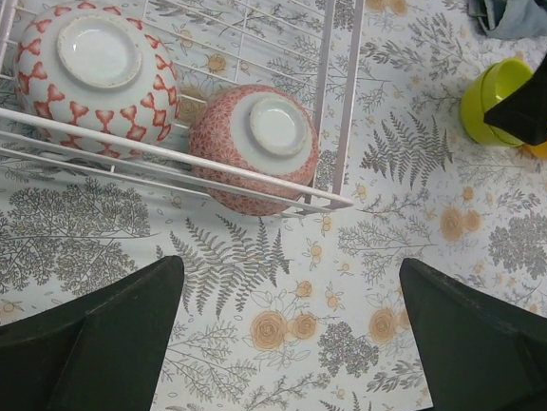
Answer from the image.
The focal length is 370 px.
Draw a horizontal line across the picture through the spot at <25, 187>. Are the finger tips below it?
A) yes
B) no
A) yes
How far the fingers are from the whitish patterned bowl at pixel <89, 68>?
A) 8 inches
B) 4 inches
A) 8 inches
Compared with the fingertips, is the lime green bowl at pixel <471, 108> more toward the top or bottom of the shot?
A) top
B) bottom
A) top
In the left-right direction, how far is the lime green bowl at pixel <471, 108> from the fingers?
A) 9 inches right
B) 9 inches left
A) 9 inches right
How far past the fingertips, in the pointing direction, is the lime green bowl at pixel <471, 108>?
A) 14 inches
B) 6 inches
A) 14 inches
